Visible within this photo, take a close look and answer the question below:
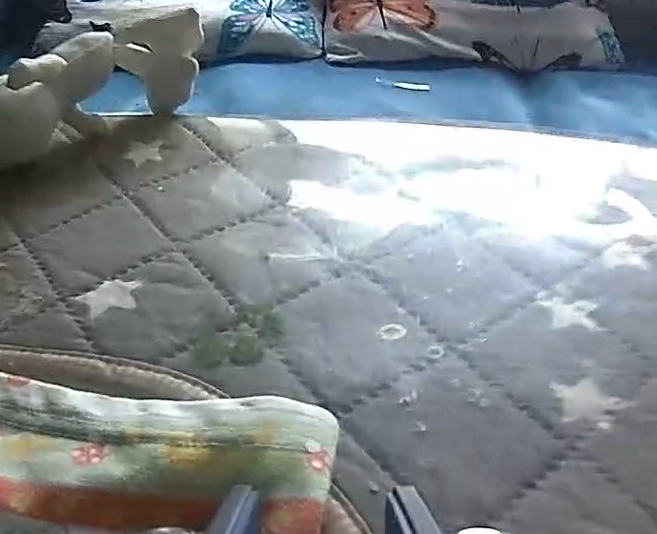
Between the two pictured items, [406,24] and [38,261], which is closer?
[38,261]

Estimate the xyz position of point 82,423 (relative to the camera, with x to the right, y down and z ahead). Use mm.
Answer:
(-81, 50, 218)

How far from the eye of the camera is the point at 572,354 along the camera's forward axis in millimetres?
241

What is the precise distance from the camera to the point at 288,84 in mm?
1199

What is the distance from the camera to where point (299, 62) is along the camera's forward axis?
4.178ft

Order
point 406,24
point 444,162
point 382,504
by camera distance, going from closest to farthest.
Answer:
point 382,504 < point 444,162 < point 406,24

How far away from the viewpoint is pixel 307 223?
0.998 feet

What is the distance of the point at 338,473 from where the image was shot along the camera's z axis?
20.3 centimetres

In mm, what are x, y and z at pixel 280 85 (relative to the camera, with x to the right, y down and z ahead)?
(-82, -316, 1200)

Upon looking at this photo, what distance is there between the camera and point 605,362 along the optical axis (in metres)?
0.24

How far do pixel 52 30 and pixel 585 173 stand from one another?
1.27 metres

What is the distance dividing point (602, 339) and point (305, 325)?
11.0 cm

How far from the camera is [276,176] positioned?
33.5 cm

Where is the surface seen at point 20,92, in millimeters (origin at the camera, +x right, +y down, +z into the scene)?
(-155, -91, 328)

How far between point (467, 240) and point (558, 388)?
8.6 centimetres

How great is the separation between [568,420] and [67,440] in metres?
0.16

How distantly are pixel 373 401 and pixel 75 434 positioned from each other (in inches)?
3.84

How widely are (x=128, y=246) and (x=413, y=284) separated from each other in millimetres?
121

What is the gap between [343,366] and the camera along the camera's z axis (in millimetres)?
239

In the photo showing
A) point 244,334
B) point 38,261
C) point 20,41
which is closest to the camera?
point 244,334

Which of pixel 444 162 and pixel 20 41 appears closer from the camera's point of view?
pixel 444 162

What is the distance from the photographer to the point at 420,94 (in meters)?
1.16
